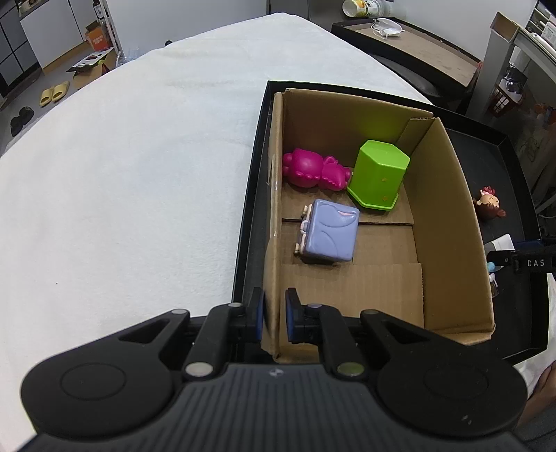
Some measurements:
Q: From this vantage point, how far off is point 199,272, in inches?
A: 9.2 inches
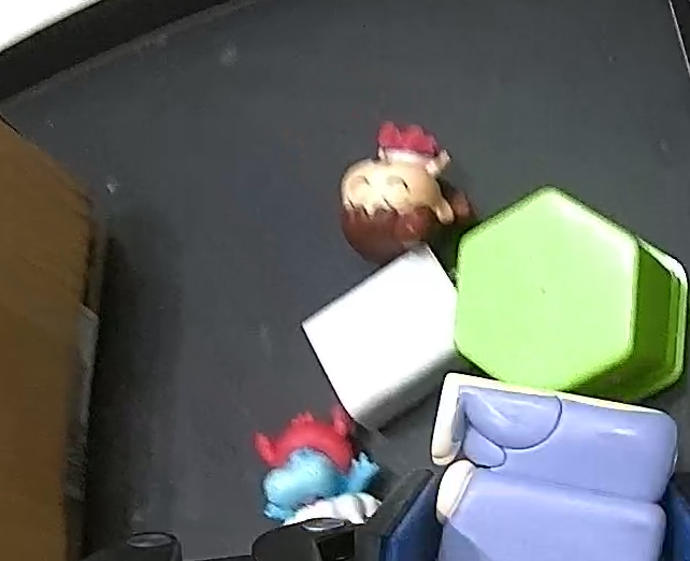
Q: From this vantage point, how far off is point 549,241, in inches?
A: 7.4 inches
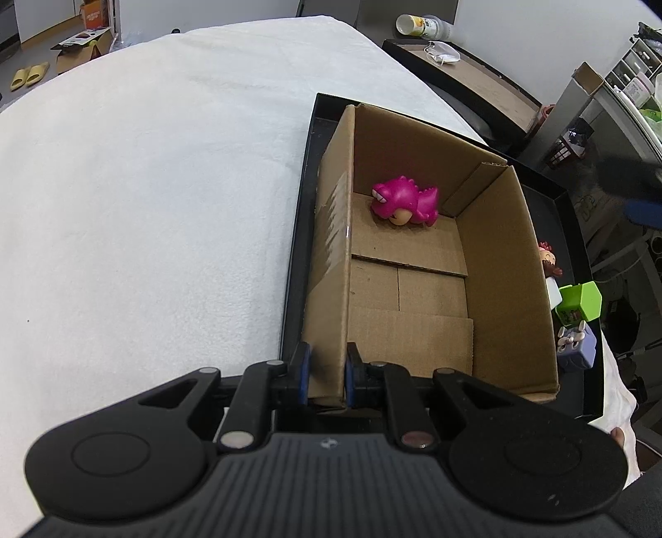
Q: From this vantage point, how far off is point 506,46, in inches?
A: 24.1 inches
